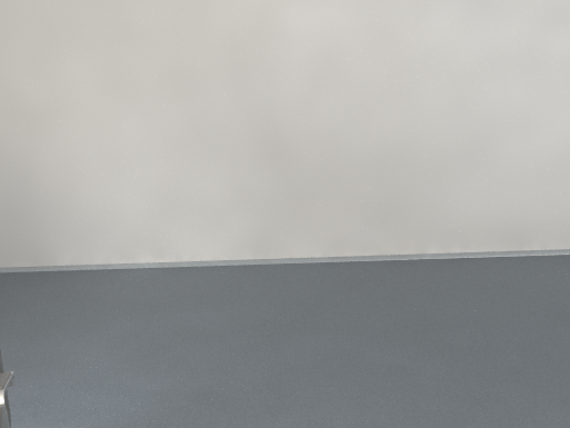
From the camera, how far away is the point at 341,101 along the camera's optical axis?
684 centimetres

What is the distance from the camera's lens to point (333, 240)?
714cm

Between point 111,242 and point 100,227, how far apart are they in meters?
0.14

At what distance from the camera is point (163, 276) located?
23.2 ft

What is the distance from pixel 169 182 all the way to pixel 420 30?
205 cm

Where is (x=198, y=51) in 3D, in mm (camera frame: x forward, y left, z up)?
(6801, 588, 1100)

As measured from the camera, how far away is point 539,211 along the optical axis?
6968 millimetres

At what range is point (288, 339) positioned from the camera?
590 cm

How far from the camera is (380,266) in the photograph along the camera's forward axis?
702 cm

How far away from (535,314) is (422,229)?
127 centimetres

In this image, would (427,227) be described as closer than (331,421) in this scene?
No

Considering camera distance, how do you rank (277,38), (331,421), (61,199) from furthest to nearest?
1. (61,199)
2. (277,38)
3. (331,421)

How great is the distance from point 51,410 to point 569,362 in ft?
9.26

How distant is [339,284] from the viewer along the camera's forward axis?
6.73m

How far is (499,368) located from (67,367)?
2470mm

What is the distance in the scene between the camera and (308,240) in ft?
23.5

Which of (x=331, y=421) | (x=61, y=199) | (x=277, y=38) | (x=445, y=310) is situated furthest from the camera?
(x=61, y=199)

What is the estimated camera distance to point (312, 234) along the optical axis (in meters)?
7.13

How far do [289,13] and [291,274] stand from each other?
1.78 meters

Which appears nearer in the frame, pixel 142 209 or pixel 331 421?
pixel 331 421

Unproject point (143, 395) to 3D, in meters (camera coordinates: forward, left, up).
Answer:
(5.31, 0.76, -0.98)

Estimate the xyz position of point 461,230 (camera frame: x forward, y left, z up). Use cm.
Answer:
(705, -127, -12)

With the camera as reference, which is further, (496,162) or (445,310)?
(496,162)
